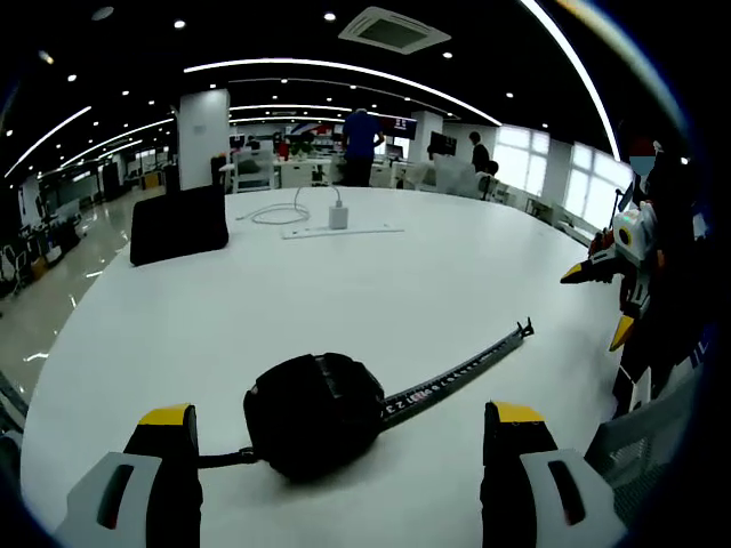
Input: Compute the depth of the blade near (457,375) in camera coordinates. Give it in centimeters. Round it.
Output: 21cm.
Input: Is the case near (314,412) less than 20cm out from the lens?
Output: Yes.
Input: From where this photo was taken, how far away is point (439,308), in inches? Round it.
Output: 12in.
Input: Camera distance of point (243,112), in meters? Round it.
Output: 4.39m.
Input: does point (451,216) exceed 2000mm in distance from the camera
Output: No.
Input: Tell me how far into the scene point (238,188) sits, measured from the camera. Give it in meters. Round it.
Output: 2.56m.
